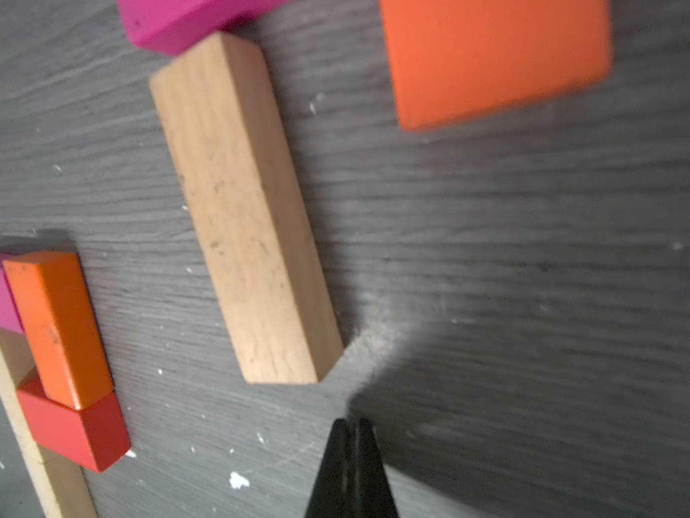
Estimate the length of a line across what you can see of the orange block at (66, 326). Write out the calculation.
Real size ~ 2.8 cm
Endpoints: (27, 338), (94, 318)
Size in pixels = sqrt((94 - 27)**2 + (338 - 318)**2) = 70 px
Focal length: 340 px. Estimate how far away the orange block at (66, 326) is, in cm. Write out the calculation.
Distance from the camera = focal length * real size / size in pixels = 340 * 2.8 / 70 = 13.6 cm
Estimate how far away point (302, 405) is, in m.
0.103
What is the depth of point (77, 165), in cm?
12.1
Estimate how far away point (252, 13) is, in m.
0.074
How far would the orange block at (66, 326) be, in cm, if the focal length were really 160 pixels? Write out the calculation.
Distance from the camera = focal length * real size / size in pixels = 160 * 2.8 / 70 = 6.4 cm
